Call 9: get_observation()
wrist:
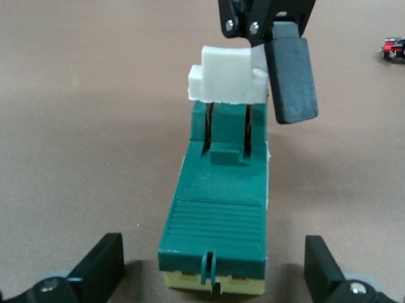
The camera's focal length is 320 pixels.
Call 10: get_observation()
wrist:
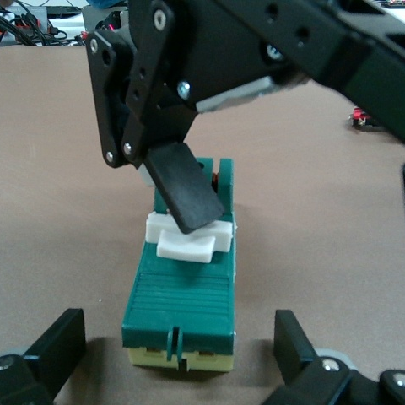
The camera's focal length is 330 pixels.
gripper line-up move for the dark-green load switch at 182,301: Right 0 inches, then up 1 inch
